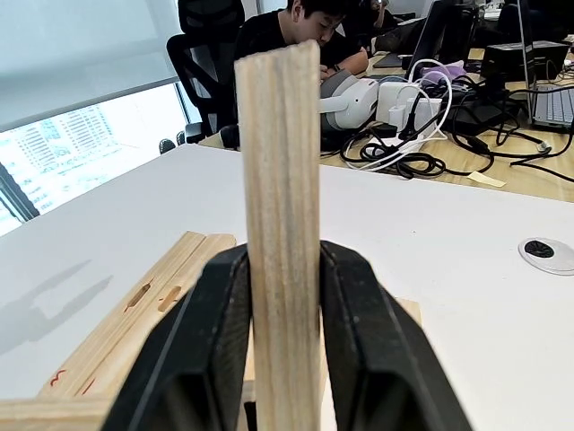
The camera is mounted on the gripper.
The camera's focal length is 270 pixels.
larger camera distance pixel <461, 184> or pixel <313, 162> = pixel <461, 184>
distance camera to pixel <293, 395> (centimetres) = 9.1
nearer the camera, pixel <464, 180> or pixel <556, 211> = pixel <556, 211>
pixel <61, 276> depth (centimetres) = 36.7
